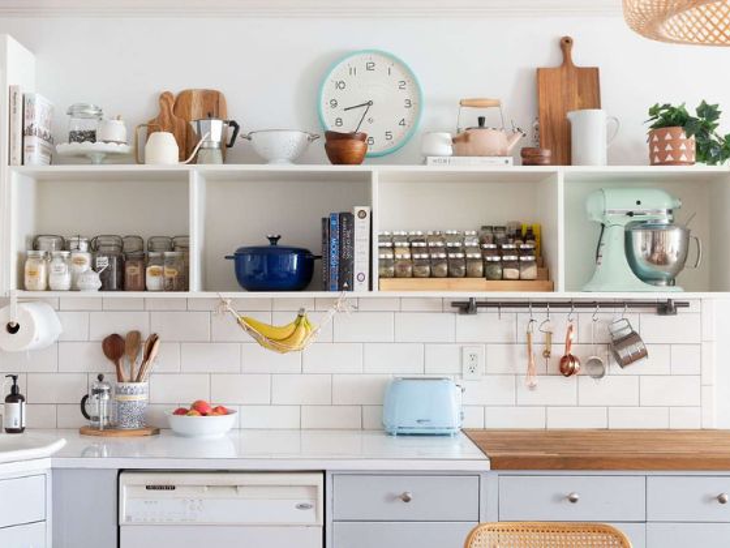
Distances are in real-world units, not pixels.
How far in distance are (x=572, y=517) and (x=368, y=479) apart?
61 cm

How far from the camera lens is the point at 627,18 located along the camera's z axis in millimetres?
1580

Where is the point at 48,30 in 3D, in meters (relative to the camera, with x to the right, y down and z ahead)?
(-1.13, -0.87, 3.29)

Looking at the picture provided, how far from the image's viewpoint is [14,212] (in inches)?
119

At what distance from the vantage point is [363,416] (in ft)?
10.6

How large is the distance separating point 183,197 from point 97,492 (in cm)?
109

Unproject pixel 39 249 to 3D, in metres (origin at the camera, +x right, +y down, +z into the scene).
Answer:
(-1.11, -0.08, 3.14)

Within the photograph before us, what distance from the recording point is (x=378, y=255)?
9.93 ft

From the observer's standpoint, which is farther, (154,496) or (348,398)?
(348,398)

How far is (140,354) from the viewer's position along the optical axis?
3241 millimetres

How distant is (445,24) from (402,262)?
2.95 ft

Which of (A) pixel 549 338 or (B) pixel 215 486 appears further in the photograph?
(A) pixel 549 338

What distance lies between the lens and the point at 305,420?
3228 millimetres

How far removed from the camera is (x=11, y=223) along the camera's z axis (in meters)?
2.99

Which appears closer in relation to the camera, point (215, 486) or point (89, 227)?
point (215, 486)

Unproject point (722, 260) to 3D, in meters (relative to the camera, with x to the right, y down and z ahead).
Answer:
(1.21, -0.05, 3.11)

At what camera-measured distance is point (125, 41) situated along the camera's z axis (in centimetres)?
328

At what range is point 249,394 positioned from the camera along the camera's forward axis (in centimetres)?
323

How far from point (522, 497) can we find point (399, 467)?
369 mm

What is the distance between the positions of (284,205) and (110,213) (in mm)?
620

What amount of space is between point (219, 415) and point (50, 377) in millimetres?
681
